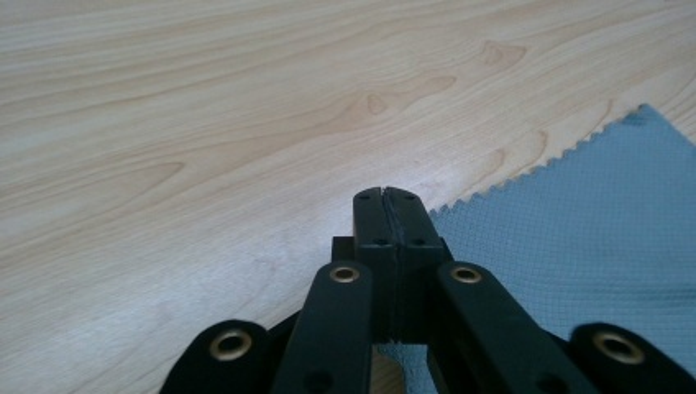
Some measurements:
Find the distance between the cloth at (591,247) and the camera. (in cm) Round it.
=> About 17cm from the camera.
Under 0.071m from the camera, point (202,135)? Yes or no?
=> no
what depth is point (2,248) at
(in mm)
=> Looks like 138mm.
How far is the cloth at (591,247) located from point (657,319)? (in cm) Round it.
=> Close to 4cm.
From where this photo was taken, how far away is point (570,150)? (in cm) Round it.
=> Around 20cm.
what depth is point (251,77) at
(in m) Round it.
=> 0.20m.
